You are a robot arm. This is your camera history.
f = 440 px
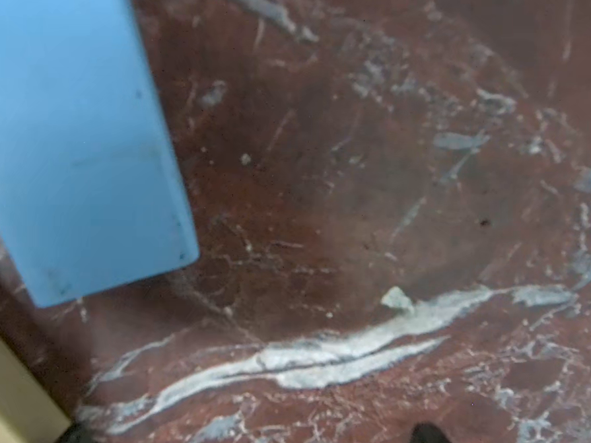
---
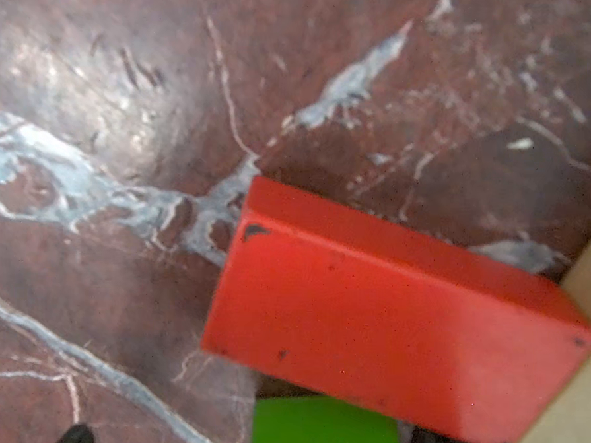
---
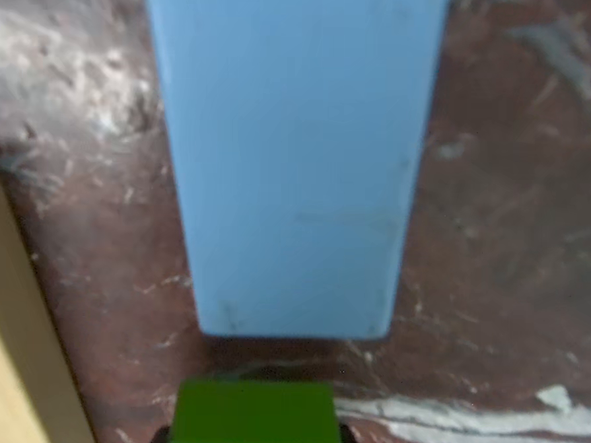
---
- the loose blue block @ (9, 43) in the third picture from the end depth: 5 centimeters
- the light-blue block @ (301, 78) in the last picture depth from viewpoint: 4 centimeters
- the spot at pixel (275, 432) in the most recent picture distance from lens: 8 centimeters
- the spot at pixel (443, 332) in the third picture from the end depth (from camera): 13 centimeters
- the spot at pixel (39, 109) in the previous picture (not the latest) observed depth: 8 centimeters
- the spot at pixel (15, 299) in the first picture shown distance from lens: 9 centimeters
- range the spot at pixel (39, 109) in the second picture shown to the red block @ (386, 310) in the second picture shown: 7 centimeters
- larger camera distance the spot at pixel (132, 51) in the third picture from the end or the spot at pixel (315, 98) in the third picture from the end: the spot at pixel (315, 98) in the third picture from the end
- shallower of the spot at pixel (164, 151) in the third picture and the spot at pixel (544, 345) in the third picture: the spot at pixel (164, 151) in the third picture
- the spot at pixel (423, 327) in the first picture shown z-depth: 12 centimeters
